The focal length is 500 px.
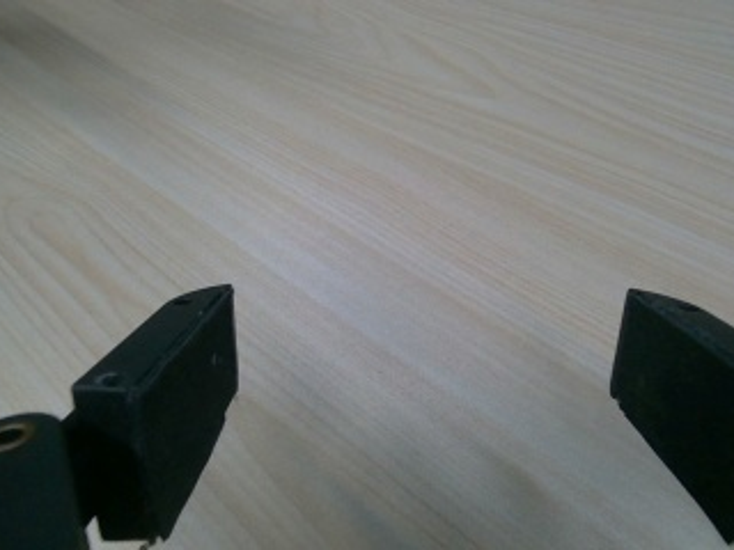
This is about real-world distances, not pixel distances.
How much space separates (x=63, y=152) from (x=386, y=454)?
0.579ft

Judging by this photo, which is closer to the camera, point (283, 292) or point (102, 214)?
point (283, 292)

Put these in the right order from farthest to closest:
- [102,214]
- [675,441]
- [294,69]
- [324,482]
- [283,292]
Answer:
1. [294,69]
2. [102,214]
3. [283,292]
4. [324,482]
5. [675,441]

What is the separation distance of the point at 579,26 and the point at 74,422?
0.29 m

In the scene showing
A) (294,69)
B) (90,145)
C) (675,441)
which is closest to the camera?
(675,441)

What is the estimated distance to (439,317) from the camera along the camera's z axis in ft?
0.50

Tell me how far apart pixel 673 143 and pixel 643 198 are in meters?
0.04

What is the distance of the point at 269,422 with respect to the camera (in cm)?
13.3

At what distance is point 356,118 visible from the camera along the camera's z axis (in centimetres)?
21.2

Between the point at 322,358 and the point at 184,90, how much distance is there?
0.15 meters

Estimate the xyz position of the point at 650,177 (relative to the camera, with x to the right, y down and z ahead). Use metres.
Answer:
(0.108, -0.037, 0.188)

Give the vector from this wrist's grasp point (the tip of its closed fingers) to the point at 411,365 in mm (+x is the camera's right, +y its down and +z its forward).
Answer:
(2, 19, 30)

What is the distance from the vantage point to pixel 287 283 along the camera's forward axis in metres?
0.16

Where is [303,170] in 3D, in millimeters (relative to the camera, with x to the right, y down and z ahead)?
(-24, -40, 193)

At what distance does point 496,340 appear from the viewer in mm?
146

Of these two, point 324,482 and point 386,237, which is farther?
point 386,237

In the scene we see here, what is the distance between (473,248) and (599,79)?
0.12m

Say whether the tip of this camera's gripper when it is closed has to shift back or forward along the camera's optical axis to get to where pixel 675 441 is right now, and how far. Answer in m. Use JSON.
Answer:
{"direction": "back", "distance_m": 0.033}

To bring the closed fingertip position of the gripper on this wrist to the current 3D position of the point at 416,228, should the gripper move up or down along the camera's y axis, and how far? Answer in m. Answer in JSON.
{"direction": "up", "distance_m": 0.023}

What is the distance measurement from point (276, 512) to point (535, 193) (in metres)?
0.14

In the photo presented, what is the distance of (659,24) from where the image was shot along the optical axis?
0.26 meters

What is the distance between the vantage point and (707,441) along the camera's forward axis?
7.3 cm

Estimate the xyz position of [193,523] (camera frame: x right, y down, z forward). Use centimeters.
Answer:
(-4.1, 5.9, 11.9)

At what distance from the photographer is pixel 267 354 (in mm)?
146

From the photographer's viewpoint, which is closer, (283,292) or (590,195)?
(283,292)

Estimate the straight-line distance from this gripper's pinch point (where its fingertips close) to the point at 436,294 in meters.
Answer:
0.05

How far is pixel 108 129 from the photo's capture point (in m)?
0.21
